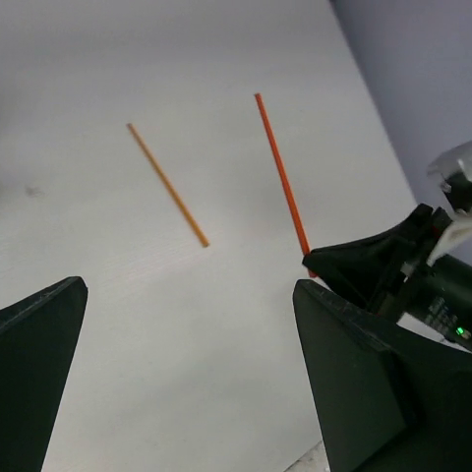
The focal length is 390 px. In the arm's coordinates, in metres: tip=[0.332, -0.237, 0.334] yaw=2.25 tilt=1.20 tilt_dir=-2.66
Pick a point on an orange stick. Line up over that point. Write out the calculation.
Orange stick: pixel (132, 128)
Where the gripper would land: (72, 326)
Offset right in the picture ≈ 0.049 m
Offset up in the picture ≈ 0.251 m
Picture right, in the arm's axes = (cos(yaw), sin(yaw)) = (cos(2.25), sin(2.25)) = (-0.628, 0.778)
Picture up, in the arm's axes = (-sin(yaw), cos(yaw)) = (-0.778, -0.628)
Move = offset right × picture right + offset up × picture up = 0.049 × (-0.628, 0.778) + 0.251 × (-0.778, -0.628) = (-0.226, -0.120) m
Target = tip + move = (0.332, -0.237) + (-0.226, -0.120) = (0.106, -0.357) m
Distance to move = √((-0.226)² + (-0.120)²) = 0.256 m
Lined up before the move (within 0.02 m)? 0.256 ≥ 0.02, so no
